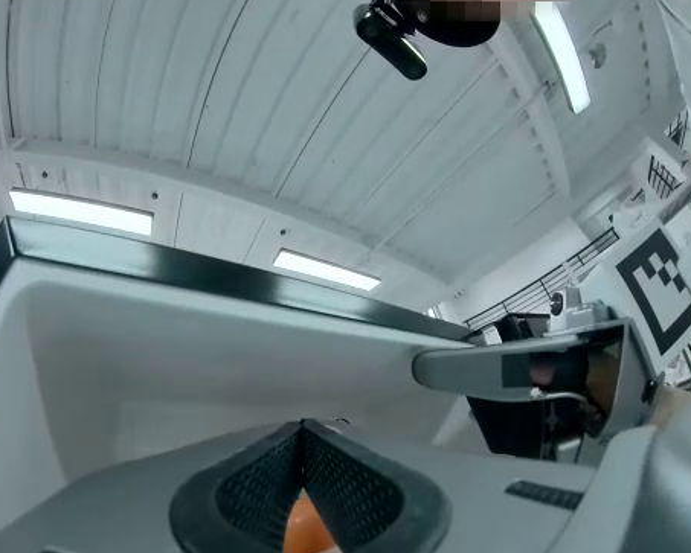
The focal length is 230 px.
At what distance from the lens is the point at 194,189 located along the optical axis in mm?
1356

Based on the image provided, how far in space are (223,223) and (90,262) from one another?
2.108 meters

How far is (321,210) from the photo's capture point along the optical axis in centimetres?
206.9

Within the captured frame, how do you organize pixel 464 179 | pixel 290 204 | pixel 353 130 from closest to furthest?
pixel 353 130, pixel 290 204, pixel 464 179

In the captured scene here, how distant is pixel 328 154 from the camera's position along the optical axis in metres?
1.684

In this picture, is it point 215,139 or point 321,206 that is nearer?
point 215,139

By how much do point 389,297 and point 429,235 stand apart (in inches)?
50.24

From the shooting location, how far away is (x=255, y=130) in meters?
1.385

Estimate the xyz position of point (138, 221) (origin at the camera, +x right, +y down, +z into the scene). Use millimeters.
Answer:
(-1388, -440, 1194)

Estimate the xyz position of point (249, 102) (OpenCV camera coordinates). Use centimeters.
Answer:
(-54.8, -113.3, 123.5)

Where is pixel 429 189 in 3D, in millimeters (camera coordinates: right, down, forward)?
(797, -820, 2159)

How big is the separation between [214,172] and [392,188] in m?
1.483

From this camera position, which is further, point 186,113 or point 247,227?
point 247,227

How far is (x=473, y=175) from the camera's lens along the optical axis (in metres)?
2.112

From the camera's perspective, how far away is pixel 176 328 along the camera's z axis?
0.086 metres

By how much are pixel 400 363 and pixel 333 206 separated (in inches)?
79.32

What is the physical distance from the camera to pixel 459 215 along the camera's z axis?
249.3 cm

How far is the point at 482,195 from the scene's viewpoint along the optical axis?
7.642 feet

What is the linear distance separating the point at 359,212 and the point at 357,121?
0.831 m

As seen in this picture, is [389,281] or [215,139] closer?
[215,139]

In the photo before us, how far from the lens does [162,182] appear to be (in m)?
1.226

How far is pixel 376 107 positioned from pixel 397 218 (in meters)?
1.101

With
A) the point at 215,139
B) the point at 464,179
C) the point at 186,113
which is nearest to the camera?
the point at 186,113
